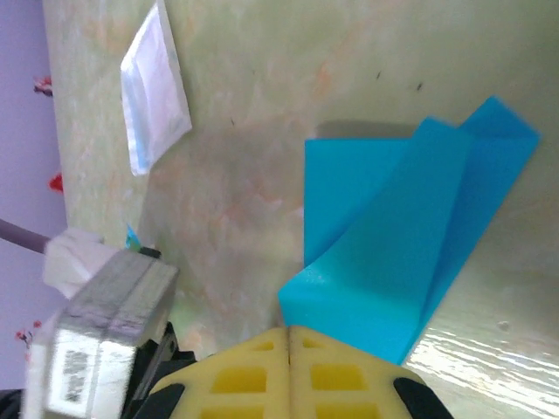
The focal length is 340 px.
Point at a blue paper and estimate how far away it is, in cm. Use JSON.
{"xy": [398, 209], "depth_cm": 11.4}
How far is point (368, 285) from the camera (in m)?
0.123
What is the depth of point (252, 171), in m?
0.183
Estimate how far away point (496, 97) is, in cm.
9.7
